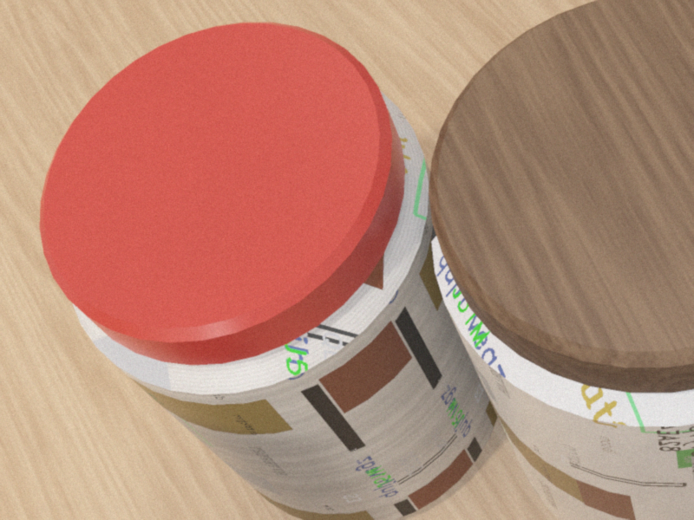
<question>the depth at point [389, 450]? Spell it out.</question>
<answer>twenty-eight centimetres</answer>
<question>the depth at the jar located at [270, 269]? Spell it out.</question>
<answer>twenty-two centimetres</answer>
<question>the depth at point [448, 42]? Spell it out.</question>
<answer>thirty-nine centimetres</answer>
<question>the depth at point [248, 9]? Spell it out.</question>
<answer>forty-two centimetres</answer>
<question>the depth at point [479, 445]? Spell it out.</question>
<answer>thirty-one centimetres</answer>
